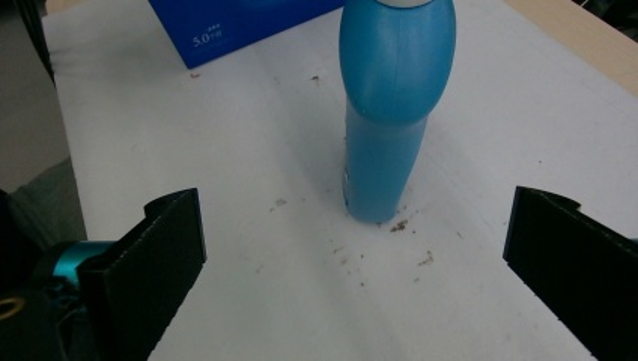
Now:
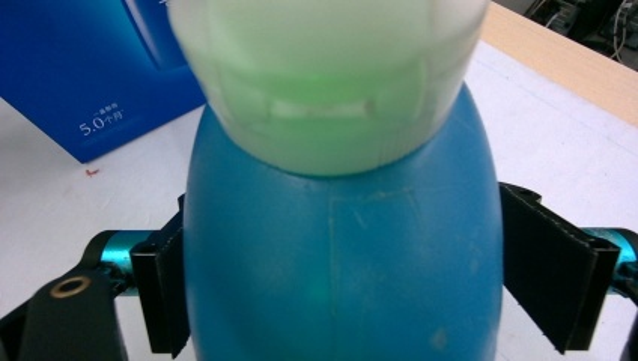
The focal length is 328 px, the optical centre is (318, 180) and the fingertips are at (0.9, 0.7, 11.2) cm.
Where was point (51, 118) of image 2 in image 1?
[178, 29]
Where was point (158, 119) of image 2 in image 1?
[245, 40]
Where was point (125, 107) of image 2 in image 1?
[225, 28]
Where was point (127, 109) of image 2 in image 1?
[226, 29]
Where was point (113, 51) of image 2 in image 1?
out of view
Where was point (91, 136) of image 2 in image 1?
[198, 47]
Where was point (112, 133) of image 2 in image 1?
[212, 47]
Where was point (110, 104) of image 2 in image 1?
[216, 24]
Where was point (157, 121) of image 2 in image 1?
[243, 41]
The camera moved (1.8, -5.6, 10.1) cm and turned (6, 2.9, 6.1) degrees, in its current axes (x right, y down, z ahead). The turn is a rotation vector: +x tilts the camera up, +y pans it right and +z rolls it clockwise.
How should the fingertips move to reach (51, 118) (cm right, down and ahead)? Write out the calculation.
Match in image 1: (178, 29)
Lens distortion: small
Without the rotation = (178, 29) rotated by (-6, -2.9, -6.1) degrees = (151, 82)
Parallax in x = 151 − 51 = 100 px
Pixels from centre = 151 − 318 = -167 px
Depth = (focal length × move right − pixels from centre × move ahead) ÷ parallax = (328 × 1.8 − (-167) × 10.1) ÷ 100 = (590.4 − (-1686.7)) ÷ 100 = 2277.1 ÷ 100 = 22.8 cm
Right of the camera ≈ -18.7 cm
Down from the camera ≈ -4.4 cm
Offset = (right, down, depth) − fingertips = (-18.7, -4.4, 22.8) − (0.9, 0.7, 11.2) = (-19.6, -5.1, 11.6) cm
Between the fingers? no
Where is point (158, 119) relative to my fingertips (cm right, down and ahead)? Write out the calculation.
Match in image 1: (245, 40)
Lens distortion: small
Without the rotation = (245, 40) rotated by (-6, -2.9, -6.1) degrees = (218, 86)
Parallax in x = 218 − 158 = 60 px
Pixels from centre = 218 − 318 = -100 px
Depth = (focal length × move right − pixels from centre × move ahead) ÷ parallax = (328 × 1.8 − (-100) × 10.1) ÷ 60 = (590.4 − (-1010)) ÷ 60 = 1600.4 ÷ 60 = 26.7 cm
Right of the camera = (x − centre x) × depth ÷ focal length = (158 − 318) × 26.7 ÷ 328 = -13.0 cm
Down from the camera = (y − centre y) × depth ÷ focal length = (119 − 180) × 26.7 ÷ 328 = -5.0 cm
Offset = (right, down, depth) − fingertips = (-13.0, -5.0, 26.7) − (0.9, 0.7, 11.2) = (-13.9, -5.7, 15.5) cm
Between the fingers? no
